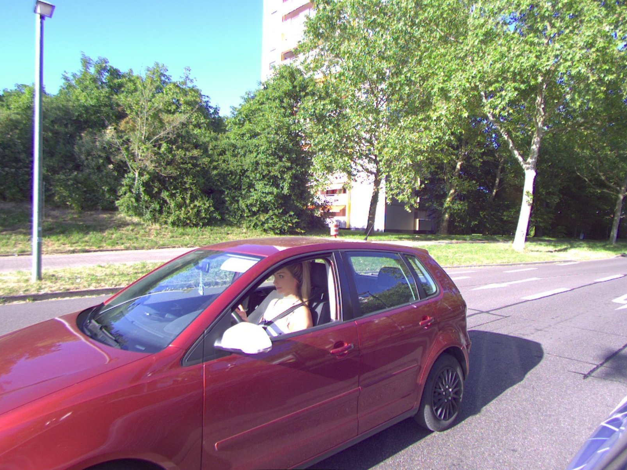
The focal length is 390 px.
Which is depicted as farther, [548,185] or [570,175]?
[570,175]

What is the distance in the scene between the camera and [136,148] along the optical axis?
20.8 metres

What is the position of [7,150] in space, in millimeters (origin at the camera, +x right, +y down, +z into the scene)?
(-14187, -3779, 17537)

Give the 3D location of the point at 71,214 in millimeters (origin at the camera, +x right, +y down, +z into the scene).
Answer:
(-11176, -927, 17590)

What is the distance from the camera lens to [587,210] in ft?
163

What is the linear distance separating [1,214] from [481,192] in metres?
38.8

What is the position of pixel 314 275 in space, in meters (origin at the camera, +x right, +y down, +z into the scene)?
(0.01, 0.40, 4.03)

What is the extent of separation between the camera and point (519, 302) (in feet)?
28.3

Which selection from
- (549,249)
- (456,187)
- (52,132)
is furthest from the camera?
(456,187)

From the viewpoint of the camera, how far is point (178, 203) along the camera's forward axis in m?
20.0

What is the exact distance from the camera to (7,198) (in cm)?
1721

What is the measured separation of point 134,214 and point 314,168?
31.3 feet

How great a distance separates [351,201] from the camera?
159ft

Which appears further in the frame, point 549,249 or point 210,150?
point 549,249

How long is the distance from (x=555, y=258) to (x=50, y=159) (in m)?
25.9

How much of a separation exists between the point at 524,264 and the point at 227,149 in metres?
16.5

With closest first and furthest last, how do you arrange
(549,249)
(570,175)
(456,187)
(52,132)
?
1. (52,132)
2. (549,249)
3. (456,187)
4. (570,175)

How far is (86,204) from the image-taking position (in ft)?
60.8

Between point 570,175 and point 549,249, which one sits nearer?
point 549,249

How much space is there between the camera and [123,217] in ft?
60.3

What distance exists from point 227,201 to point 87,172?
7059 millimetres

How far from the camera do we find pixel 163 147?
1838 cm

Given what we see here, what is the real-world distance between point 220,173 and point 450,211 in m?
22.9
